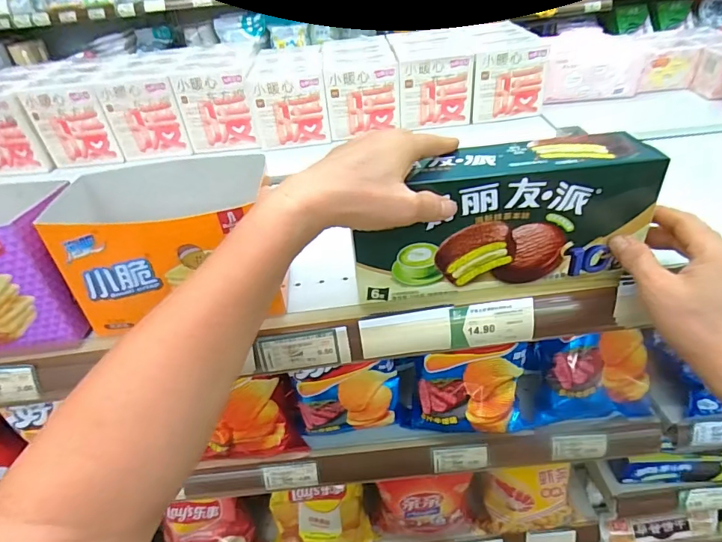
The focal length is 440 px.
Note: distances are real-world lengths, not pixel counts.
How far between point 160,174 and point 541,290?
1.107 feet

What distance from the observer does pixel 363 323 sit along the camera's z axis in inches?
14.16

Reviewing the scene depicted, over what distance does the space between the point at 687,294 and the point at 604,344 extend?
0.19 meters

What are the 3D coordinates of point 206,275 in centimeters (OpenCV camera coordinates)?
(-8.7, 0.3, 24.7)

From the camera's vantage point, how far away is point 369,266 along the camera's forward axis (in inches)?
13.89

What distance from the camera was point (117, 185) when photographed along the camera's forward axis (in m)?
0.38

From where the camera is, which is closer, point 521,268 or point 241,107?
point 521,268

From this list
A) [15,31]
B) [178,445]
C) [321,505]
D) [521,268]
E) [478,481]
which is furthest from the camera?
[15,31]

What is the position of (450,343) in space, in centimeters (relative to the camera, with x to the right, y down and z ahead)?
(7.5, 6.1, 37.0)

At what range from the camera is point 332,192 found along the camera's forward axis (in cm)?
26.2

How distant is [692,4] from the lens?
161.8cm

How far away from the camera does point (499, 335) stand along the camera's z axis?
0.37 metres

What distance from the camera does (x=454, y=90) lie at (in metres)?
0.66

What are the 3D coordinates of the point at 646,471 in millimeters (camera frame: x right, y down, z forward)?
(399, 280, 613)

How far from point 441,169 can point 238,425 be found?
1.049ft

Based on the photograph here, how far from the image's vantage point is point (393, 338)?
1.200ft

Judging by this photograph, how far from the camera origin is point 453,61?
634mm

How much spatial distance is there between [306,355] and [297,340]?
0.050 ft

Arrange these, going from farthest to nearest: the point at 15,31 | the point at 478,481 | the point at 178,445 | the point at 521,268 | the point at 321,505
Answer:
the point at 15,31, the point at 478,481, the point at 321,505, the point at 521,268, the point at 178,445

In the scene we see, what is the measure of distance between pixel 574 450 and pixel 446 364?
188mm

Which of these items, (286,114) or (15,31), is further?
(15,31)

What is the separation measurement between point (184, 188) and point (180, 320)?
0.636 feet

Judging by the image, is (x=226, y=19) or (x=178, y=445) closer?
(x=178, y=445)
